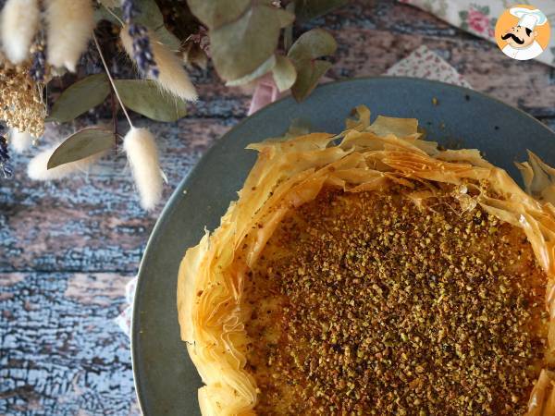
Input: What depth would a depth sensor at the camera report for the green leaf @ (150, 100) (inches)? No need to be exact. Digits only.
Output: 29
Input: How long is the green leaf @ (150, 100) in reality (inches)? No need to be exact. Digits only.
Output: 2
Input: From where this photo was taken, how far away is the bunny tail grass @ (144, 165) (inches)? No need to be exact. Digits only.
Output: 29
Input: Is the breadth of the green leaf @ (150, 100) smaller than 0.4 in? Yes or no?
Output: No.
